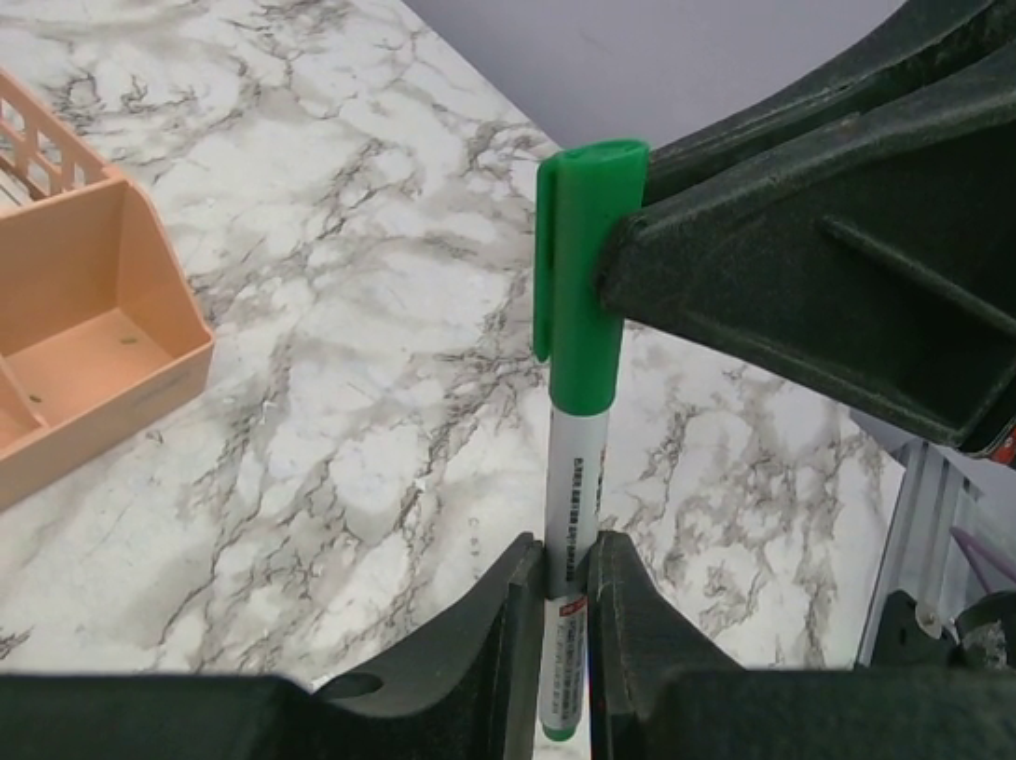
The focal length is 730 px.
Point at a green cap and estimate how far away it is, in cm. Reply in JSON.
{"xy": [590, 185], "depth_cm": 9.9}
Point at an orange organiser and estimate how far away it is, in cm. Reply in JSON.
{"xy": [105, 336], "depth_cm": 35.9}
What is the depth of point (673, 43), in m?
0.609
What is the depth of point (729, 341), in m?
0.113
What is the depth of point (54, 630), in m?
0.291
